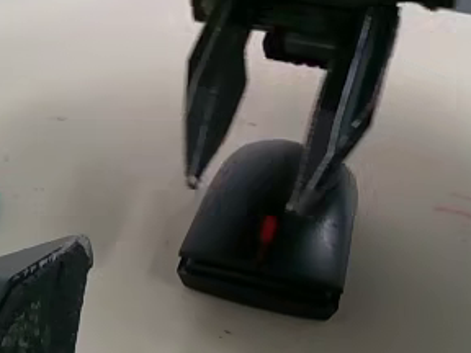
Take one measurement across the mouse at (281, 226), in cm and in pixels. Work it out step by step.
Actual size ≈ 6.0 cm
Opposite edges: (199, 206), (349, 243)
Apparent size = √((349 − 199)² + (243 − 206)²) = 154 px
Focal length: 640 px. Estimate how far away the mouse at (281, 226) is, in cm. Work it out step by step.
Depth = focal length × actual size / apparent size = 640 × 6.0 / 154 = 24.9 cm
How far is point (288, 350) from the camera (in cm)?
21.3
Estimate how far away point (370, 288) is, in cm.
24.8
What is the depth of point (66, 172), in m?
0.298
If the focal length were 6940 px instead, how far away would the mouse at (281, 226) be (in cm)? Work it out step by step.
Depth = focal length × actual size / apparent size = 6940 × 6.0 / 154 = 270.4 cm
